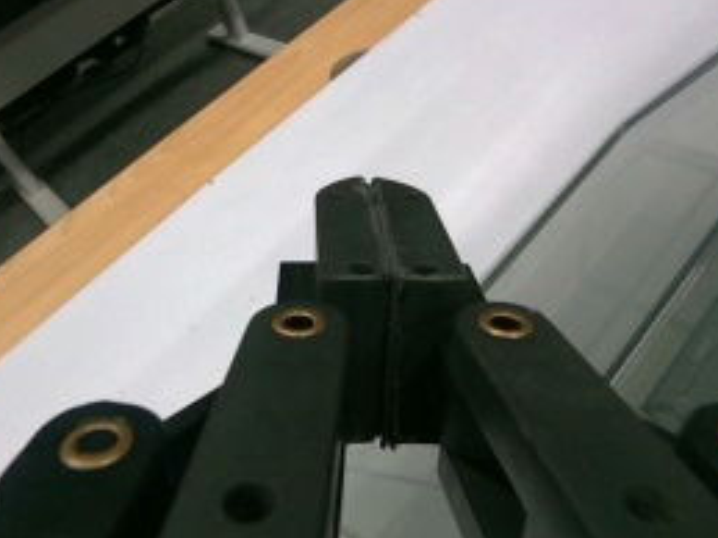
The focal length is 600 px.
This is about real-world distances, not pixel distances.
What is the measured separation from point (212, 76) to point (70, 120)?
450mm

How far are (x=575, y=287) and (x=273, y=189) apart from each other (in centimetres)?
17.2

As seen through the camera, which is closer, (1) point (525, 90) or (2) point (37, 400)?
(2) point (37, 400)

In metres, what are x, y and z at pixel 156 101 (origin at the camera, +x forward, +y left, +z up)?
(1.715, 0.592, 0.491)

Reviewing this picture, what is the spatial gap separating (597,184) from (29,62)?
1513mm

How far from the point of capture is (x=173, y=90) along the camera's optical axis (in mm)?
1735

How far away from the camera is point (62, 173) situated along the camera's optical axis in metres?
1.582

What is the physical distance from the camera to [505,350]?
0.075 m

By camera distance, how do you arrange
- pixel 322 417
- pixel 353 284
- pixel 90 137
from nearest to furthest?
1. pixel 322 417
2. pixel 353 284
3. pixel 90 137

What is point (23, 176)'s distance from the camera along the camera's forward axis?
4.798 ft

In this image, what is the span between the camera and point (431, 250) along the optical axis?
0.095 metres

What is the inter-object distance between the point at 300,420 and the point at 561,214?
0.248 meters

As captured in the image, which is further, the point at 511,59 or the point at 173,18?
the point at 173,18

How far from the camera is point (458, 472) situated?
0.082 m

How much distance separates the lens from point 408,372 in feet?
0.296

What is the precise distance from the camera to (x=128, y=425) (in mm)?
63

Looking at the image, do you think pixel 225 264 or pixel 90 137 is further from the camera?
pixel 90 137

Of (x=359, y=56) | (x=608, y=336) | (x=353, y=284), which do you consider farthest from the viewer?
(x=359, y=56)

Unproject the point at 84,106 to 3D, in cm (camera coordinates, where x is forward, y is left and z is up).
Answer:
(178.1, 84.1, 49.7)

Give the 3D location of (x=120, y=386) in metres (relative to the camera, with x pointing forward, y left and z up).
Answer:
(0.278, 0.112, -0.055)

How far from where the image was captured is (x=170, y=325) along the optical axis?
29.5 centimetres

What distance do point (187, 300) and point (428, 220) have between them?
223mm

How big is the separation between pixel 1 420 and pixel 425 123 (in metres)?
0.272
